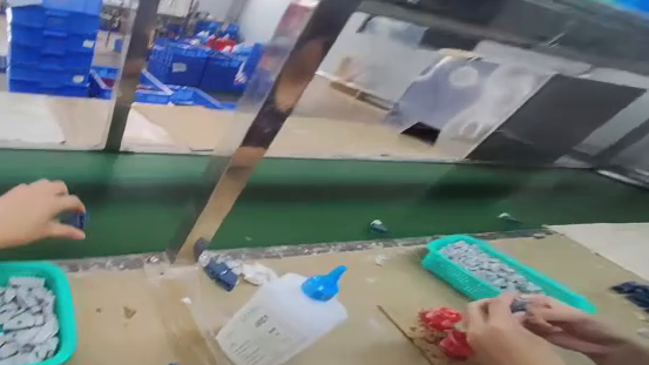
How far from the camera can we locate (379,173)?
1.521 m

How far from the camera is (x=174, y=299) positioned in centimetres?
45.3

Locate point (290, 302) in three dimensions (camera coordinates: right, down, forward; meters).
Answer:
(-0.026, 0.146, 0.365)

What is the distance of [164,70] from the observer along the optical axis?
133.27 inches

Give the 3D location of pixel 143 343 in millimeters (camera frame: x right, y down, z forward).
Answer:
(-181, 240, 373)

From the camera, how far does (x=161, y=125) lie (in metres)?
1.006

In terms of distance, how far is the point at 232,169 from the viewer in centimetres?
41.4

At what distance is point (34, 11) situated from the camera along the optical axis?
137.2 cm

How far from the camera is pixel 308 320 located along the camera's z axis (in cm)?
36.3

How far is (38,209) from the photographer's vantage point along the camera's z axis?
310mm

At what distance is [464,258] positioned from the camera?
0.866m
